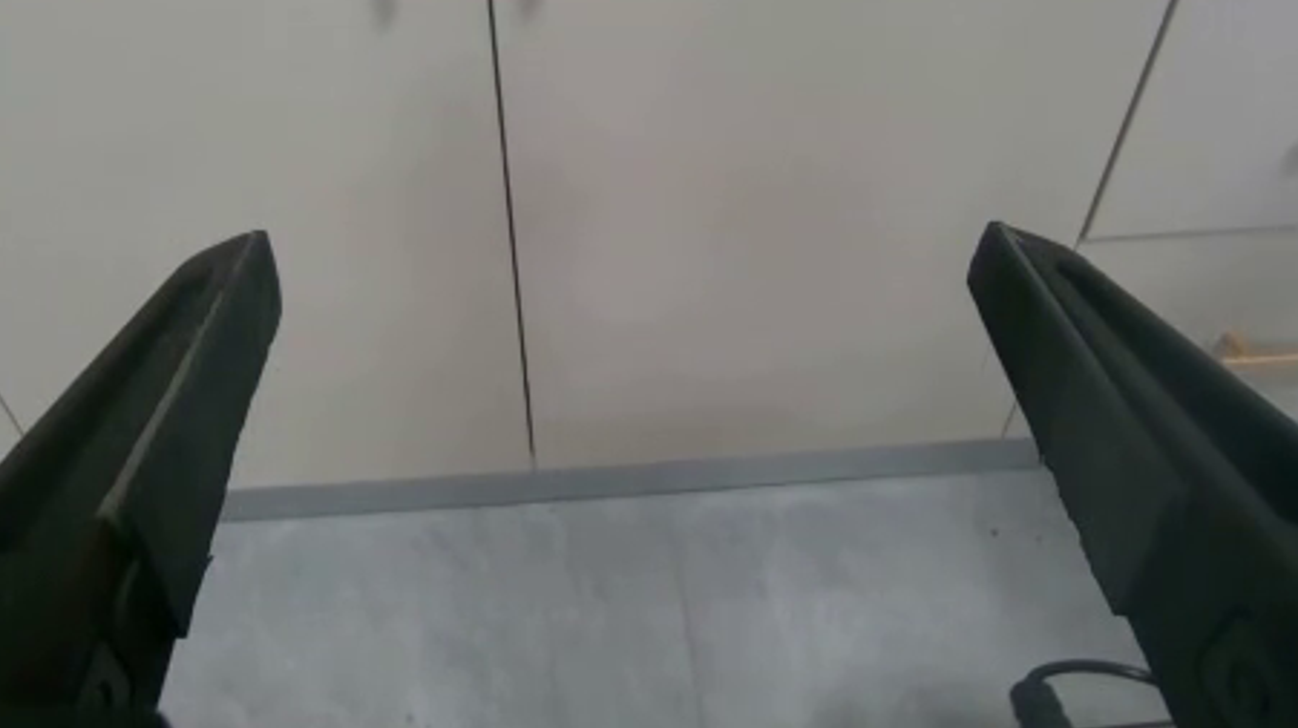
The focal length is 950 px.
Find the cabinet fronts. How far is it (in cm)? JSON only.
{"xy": [795, 119], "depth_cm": 60.7}
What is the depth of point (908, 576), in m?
0.842
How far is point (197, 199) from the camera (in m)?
0.619
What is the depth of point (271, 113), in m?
0.583
